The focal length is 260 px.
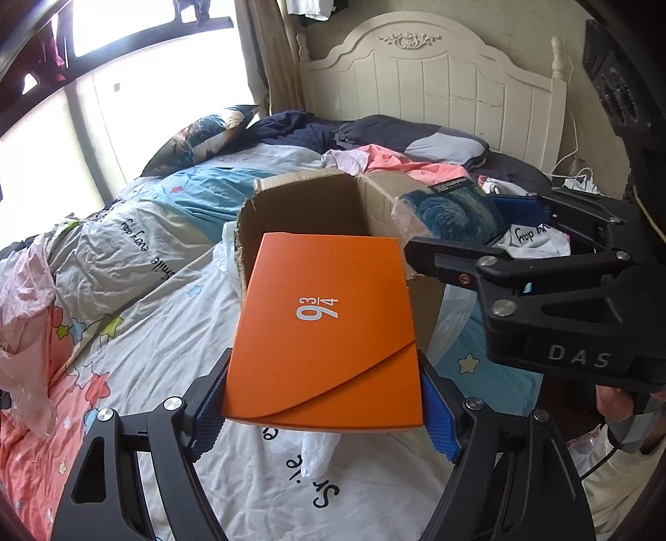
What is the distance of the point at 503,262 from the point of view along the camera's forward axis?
0.238 ft

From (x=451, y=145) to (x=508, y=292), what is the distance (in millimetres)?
950

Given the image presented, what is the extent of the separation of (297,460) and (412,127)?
1162 millimetres

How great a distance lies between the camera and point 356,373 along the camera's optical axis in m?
0.09

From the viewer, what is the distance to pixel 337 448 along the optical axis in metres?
0.24

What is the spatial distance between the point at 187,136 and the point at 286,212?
58.1 centimetres

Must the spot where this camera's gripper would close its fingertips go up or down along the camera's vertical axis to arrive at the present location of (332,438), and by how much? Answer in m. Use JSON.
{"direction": "down", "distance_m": 0.119}

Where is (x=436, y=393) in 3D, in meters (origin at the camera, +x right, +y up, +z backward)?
(0.040, -0.038, -0.079)

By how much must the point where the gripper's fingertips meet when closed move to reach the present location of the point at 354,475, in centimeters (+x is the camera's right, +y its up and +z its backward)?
(3.3, -16.5, -8.4)

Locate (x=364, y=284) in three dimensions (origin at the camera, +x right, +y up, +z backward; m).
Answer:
(0.019, 0.000, -0.116)

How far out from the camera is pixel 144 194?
563mm

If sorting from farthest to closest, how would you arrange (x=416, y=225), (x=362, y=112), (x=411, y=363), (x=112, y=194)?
(x=362, y=112), (x=112, y=194), (x=416, y=225), (x=411, y=363)

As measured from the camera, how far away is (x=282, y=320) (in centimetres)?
10.5

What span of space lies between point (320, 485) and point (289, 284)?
0.23 metres

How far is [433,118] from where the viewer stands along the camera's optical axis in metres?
0.95

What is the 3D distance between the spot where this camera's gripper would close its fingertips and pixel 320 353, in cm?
3.5

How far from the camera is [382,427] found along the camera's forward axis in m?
0.08

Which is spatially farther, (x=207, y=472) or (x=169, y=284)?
(x=169, y=284)

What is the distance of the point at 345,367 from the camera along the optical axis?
9.4cm

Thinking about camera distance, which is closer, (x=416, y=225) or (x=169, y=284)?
(x=416, y=225)

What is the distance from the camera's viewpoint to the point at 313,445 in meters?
0.22

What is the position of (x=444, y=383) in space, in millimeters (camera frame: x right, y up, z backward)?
(45, -37, -84)

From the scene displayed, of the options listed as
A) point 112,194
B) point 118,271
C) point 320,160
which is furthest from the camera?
point 112,194

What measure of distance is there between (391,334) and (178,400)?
8.6 cm

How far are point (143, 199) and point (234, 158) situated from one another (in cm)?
29.2

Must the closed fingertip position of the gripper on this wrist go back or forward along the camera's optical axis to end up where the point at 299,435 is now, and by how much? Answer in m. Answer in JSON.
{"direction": "forward", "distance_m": 0.121}
